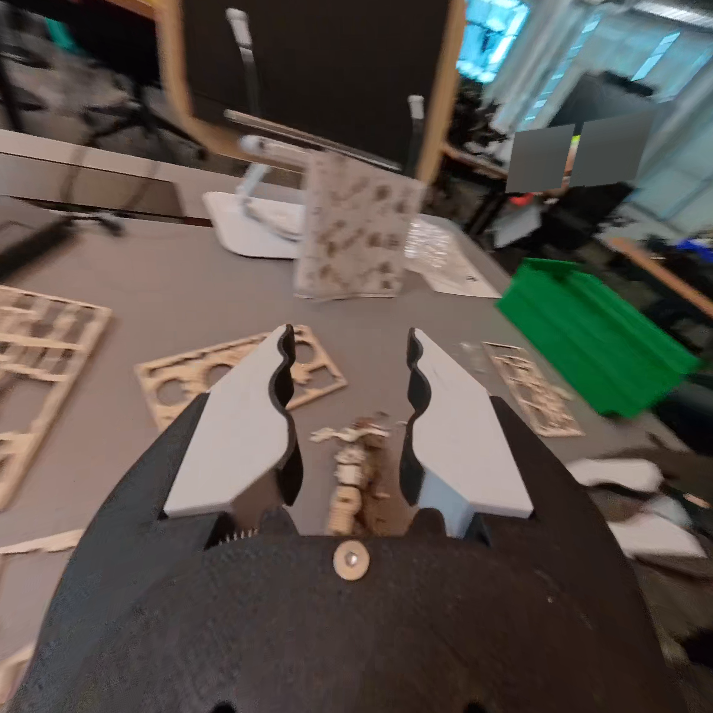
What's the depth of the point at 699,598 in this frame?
32.8 centimeters

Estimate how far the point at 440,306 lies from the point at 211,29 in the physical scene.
42.0 centimeters

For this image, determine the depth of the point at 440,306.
51.5 centimeters

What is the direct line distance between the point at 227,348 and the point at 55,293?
15.2 centimeters

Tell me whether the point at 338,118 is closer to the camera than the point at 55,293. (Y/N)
N

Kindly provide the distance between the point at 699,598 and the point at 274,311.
57.3 centimeters

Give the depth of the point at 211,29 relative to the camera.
25.3 centimeters

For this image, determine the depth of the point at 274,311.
36.0 centimeters

